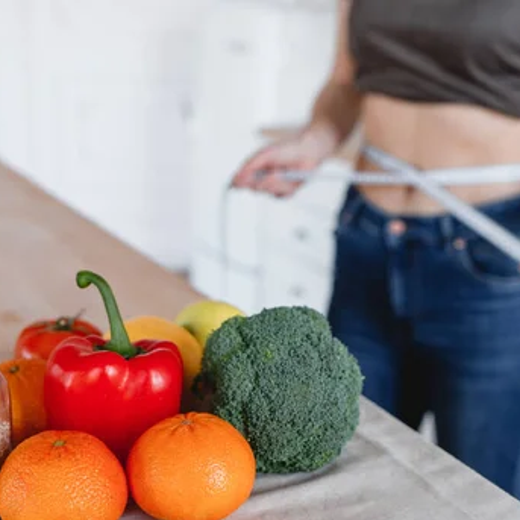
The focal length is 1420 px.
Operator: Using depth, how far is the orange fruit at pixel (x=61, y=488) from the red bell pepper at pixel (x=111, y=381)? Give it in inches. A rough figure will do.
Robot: 4
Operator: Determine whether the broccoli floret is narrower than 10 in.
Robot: yes
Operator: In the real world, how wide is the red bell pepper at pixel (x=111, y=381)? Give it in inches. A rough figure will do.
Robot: 4
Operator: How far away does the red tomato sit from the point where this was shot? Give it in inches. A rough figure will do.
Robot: 40
